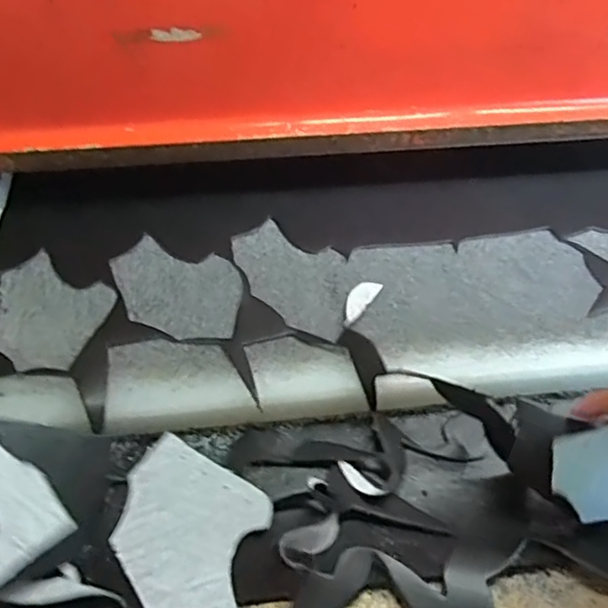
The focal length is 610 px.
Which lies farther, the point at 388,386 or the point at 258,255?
the point at 258,255

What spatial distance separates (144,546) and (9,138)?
1.233 feet

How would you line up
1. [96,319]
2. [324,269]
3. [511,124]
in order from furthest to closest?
[511,124] → [324,269] → [96,319]

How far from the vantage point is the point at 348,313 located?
508 mm

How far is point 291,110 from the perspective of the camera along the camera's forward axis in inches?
22.58

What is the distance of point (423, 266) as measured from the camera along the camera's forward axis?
0.559m

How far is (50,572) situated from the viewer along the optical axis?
384 mm

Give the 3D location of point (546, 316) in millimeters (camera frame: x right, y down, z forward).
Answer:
(207, 11, 522)

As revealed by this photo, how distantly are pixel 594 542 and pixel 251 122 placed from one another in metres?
0.440

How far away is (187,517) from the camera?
41.8 centimetres

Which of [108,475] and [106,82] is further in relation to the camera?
[106,82]

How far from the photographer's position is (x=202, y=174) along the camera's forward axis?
61.2 cm

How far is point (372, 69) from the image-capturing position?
56.3 cm

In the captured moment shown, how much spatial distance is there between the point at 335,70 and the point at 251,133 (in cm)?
9.6

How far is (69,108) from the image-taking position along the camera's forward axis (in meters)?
0.542

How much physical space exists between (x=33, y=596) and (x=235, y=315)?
24.5cm

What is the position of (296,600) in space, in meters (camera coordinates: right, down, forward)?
(-0.005, 0.183, 0.377)

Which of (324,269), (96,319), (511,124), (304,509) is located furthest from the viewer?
(511,124)

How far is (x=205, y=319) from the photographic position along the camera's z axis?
50.6 cm

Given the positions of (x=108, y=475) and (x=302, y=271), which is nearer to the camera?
(x=108, y=475)

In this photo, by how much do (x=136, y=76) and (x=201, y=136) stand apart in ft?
0.249

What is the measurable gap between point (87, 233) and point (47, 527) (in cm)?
38.8

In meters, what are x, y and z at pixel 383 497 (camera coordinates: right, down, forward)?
(0.057, 0.137, 0.432)
